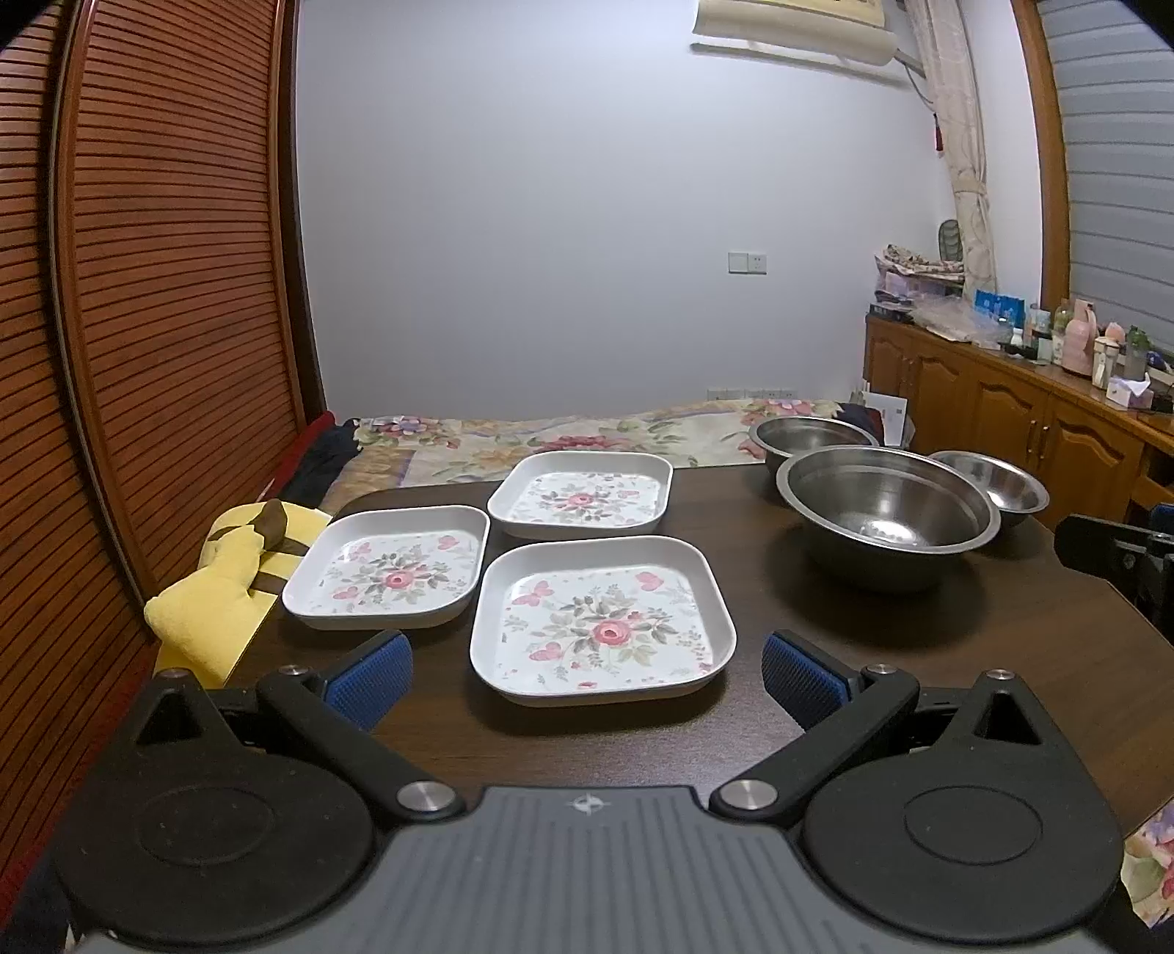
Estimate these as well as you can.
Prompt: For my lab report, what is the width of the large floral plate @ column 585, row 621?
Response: 15 cm

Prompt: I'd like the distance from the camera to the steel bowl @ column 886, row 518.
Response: 40 cm

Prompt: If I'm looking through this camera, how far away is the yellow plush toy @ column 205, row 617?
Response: 42 cm

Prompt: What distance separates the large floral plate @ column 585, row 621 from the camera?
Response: 33 cm

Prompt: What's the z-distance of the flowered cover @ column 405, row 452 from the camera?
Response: 130 cm

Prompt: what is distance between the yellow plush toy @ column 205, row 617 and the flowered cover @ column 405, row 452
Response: 92 cm

